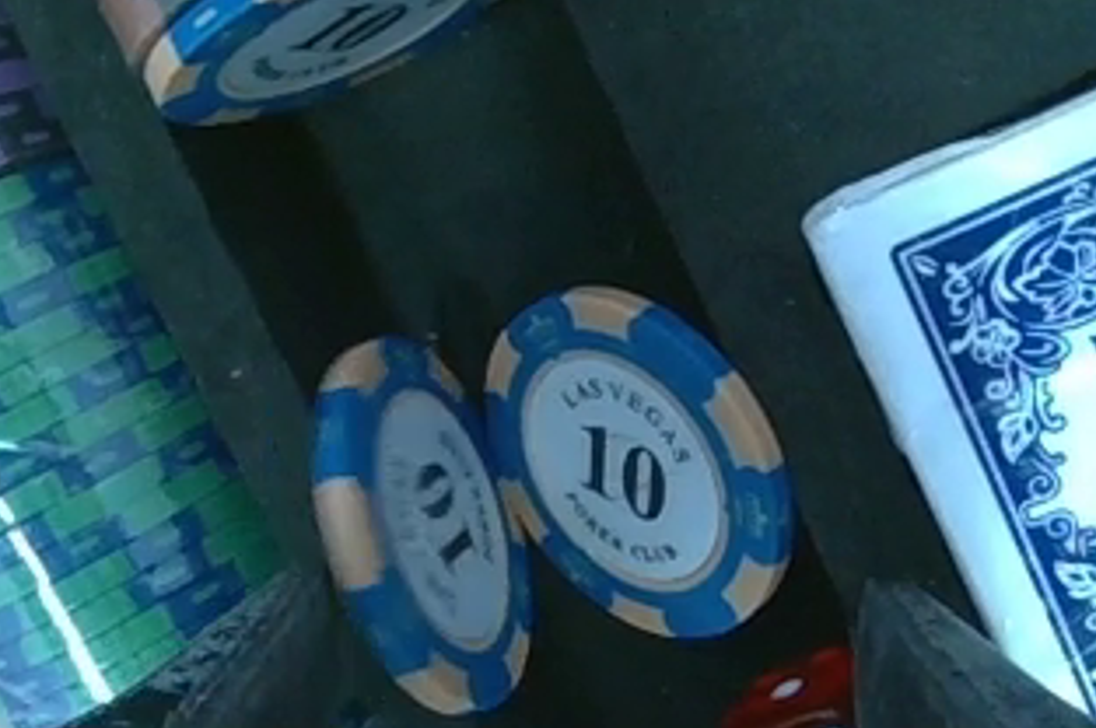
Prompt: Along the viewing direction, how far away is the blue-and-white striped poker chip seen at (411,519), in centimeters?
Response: 15.0

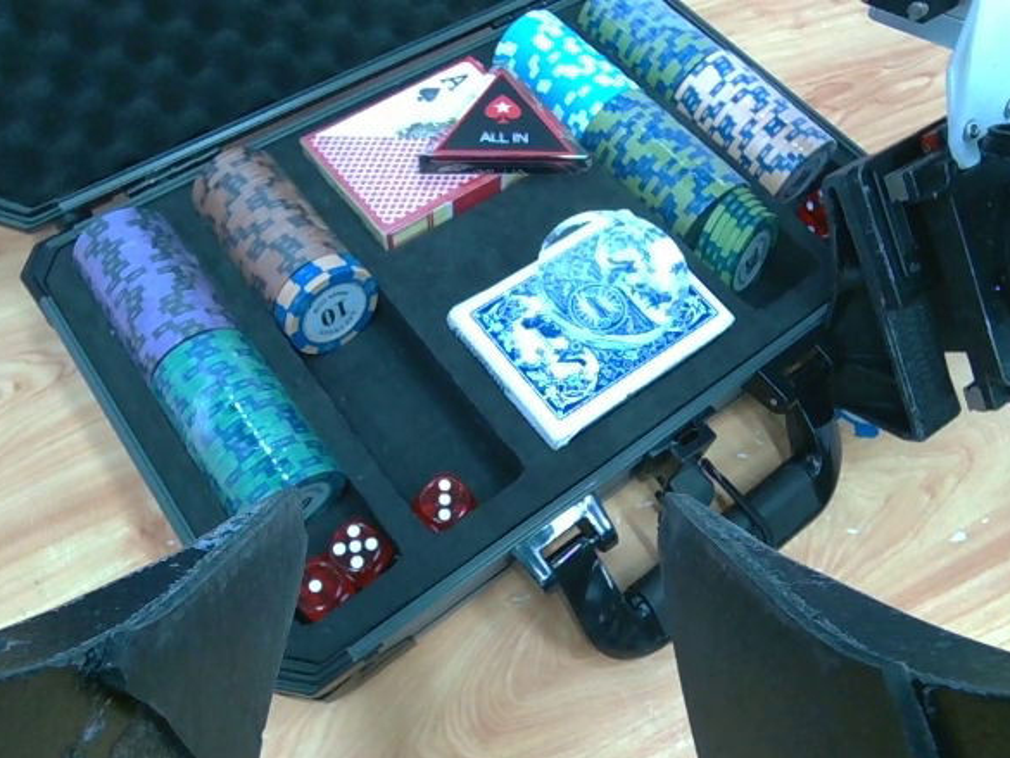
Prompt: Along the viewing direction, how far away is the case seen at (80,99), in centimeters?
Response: 30.5

